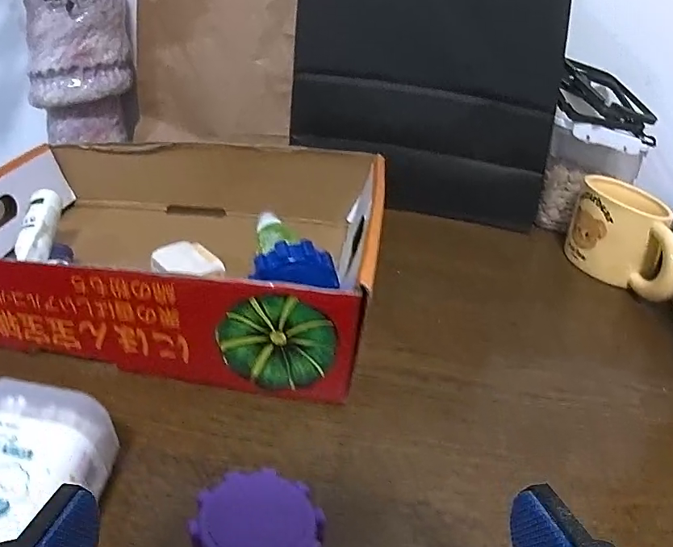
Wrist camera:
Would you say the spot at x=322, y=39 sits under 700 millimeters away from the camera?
yes
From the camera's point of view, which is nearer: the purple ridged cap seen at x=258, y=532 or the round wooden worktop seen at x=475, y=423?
The nearer one is the purple ridged cap.
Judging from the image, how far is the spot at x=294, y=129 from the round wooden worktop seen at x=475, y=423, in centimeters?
Estimated: 33.8 centimeters.
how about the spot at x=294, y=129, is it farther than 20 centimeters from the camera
yes
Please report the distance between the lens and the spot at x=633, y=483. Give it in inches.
The depth is 8.3 inches.
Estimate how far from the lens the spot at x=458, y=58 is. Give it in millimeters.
The camera is 419 millimeters from the spot at x=458, y=58.
